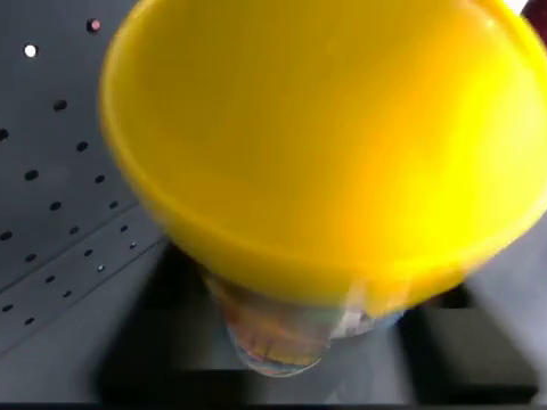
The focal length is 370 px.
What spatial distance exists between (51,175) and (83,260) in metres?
0.068

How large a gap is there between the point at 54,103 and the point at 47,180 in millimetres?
42

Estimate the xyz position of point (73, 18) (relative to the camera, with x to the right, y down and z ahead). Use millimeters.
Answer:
(-85, -79, 155)

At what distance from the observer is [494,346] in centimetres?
7.1

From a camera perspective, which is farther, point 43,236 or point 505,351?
point 43,236

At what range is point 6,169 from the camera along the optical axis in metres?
0.170

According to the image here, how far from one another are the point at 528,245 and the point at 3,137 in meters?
0.335

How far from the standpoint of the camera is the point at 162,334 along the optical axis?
0.072 m

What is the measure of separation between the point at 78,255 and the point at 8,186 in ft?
0.222

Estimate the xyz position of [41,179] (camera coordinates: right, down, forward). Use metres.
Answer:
(-0.118, -0.013, 0.185)

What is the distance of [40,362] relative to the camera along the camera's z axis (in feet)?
0.730

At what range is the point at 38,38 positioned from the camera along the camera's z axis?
15.0 cm

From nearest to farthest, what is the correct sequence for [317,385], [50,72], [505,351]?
[505,351], [50,72], [317,385]

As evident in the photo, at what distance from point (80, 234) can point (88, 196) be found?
2.7 centimetres

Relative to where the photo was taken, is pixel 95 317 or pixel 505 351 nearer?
pixel 505 351

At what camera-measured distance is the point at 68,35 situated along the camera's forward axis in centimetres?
15.7

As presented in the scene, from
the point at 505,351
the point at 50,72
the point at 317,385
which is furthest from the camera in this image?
the point at 317,385

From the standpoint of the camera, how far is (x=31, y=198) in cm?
18.7

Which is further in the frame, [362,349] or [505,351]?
[362,349]

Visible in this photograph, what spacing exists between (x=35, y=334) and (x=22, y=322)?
0.013 m

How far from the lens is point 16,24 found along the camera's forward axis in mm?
142

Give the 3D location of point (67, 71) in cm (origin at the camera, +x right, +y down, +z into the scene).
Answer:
(-9.3, -6.0, 16.5)

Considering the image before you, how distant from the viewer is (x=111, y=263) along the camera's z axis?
251 millimetres
